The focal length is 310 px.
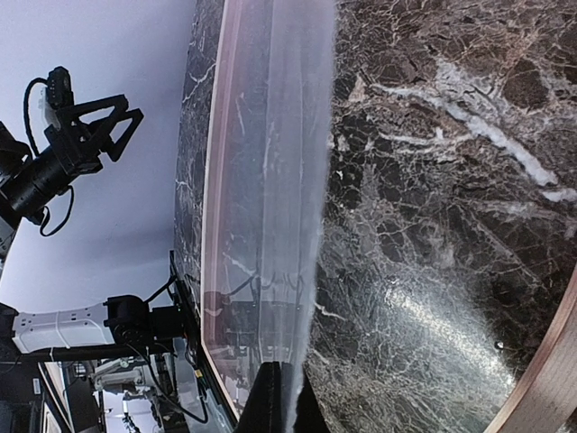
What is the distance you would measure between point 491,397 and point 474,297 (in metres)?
0.04

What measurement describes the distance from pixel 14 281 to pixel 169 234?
1.375 feet

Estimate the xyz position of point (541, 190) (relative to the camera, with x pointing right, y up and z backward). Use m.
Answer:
(0.080, 0.008, -0.071)

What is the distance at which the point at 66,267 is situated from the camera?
1.949 feet

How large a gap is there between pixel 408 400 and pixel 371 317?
4.5 cm

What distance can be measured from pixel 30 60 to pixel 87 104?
386 mm

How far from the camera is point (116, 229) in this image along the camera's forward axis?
2.067 ft

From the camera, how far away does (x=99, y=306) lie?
0.47m

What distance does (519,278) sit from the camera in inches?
3.07

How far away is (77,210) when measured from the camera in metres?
0.57

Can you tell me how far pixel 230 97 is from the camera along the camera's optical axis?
289 mm

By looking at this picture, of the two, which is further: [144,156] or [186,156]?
[144,156]

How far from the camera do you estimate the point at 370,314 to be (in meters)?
0.14

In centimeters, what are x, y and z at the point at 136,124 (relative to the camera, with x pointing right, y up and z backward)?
(-19.8, 12.7, -38.1)

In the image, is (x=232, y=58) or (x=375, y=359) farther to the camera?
(x=232, y=58)

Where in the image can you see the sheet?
(270,198)

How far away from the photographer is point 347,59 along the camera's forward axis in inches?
5.83

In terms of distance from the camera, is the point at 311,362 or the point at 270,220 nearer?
the point at 311,362
